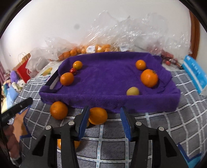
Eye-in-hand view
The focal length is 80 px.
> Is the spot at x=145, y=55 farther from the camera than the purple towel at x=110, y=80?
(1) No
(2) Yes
(2)
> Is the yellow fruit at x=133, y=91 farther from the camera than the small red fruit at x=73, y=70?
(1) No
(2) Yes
(1)
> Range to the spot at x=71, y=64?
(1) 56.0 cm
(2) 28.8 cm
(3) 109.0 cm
(2)
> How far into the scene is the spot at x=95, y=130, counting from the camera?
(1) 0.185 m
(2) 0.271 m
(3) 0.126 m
(3)
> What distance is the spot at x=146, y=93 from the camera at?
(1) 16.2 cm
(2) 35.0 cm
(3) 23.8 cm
(1)
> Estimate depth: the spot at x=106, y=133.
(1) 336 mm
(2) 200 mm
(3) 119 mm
(3)
